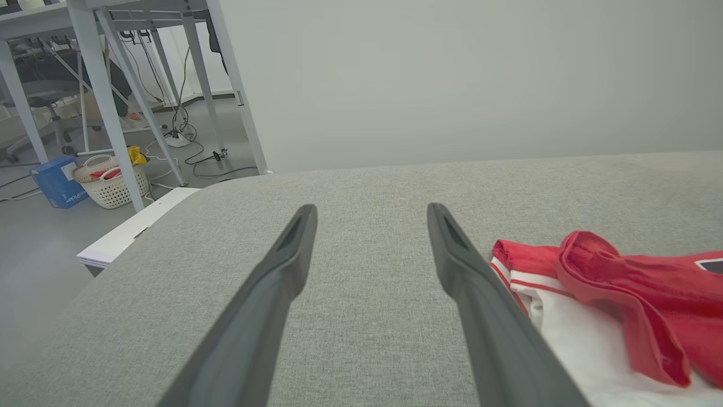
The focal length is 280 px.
In this picture, how far from the camera is the spot at pixel (x=130, y=193)?
(a) 39.5 in
(b) 62.3 in
(c) 15.9 in
(d) 25.1 in
-> a
What's the camera's distance to the spot at pixel (x=155, y=127)?
(a) 162.4 in
(b) 87.1 in
(c) 46.8 in
(d) 25.1 in
-> c
what is distance of the spot at pixel (x=66, y=132) to the camera
(a) 114.6 in
(b) 81.5 in
-> b
What distance separates the spot at pixel (x=313, y=326) from the camera?
(a) 5.8 in
(b) 9.0 in
-> b
